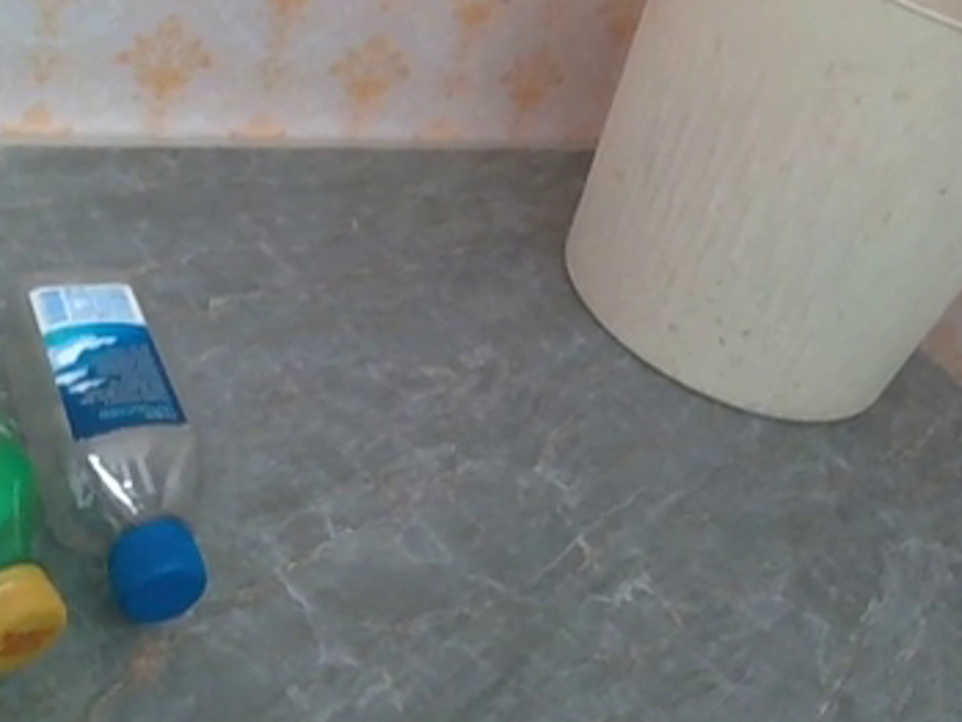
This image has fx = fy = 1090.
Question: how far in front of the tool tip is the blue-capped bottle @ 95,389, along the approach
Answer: 0.261 m.

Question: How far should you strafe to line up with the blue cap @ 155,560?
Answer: 0.116 m to the left.

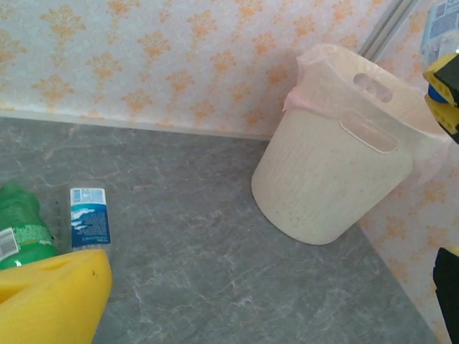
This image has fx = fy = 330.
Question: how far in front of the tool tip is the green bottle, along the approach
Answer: 0.193 m.

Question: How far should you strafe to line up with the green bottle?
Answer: 0.255 m to the left.

